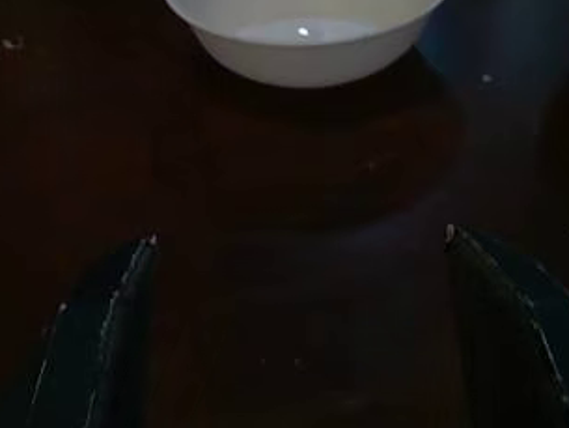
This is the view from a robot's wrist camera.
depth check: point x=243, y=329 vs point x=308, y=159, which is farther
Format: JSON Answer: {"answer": "point x=308, y=159"}
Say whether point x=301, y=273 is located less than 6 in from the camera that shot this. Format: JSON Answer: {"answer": false}
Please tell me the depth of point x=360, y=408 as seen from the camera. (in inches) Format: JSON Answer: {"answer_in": 10.5}
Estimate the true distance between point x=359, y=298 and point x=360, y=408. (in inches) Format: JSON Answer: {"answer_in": 1.8}
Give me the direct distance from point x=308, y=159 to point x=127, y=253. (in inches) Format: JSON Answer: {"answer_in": 10.2}
